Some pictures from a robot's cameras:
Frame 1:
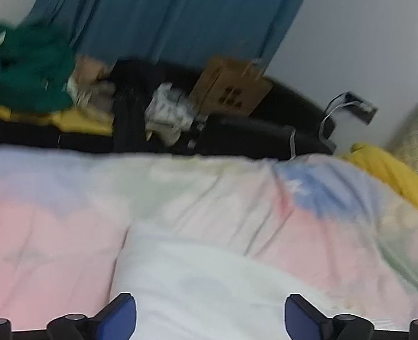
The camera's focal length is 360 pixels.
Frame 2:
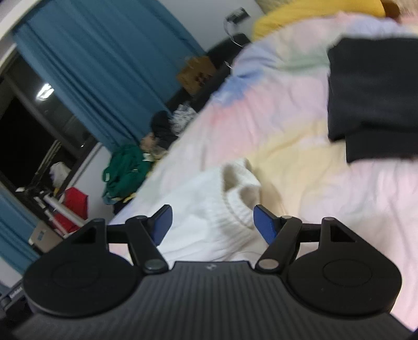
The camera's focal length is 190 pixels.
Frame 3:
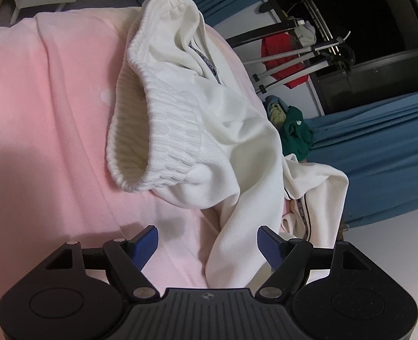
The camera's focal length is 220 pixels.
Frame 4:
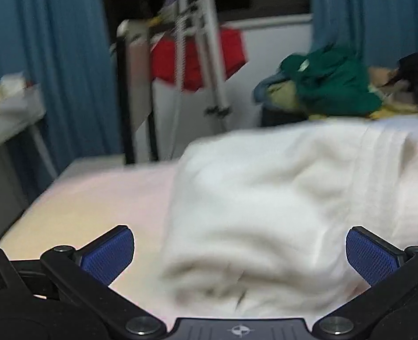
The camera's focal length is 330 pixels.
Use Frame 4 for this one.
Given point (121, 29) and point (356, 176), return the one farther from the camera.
point (121, 29)
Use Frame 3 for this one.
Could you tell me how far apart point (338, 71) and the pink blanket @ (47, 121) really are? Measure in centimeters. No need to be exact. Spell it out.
two hundred six centimetres
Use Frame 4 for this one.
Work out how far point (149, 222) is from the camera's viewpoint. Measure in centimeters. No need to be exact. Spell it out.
forty-four centimetres
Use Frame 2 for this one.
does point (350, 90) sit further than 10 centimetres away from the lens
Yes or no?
yes
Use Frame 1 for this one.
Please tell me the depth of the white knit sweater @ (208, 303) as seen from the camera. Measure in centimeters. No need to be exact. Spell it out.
thirty-four centimetres
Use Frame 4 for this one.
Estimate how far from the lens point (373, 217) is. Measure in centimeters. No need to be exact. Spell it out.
twenty-three centimetres
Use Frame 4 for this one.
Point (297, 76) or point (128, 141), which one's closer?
point (128, 141)
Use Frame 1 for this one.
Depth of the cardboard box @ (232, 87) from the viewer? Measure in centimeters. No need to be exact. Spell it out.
one hundred seventy-four centimetres
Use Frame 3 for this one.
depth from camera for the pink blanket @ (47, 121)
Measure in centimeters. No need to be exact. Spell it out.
thirteen centimetres
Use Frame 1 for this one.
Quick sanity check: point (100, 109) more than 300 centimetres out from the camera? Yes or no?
no
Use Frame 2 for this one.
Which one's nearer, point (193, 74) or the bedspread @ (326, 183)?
the bedspread @ (326, 183)
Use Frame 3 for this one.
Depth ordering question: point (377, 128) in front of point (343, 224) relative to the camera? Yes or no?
yes
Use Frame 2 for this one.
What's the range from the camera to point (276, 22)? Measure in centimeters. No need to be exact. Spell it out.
sixty-eight centimetres
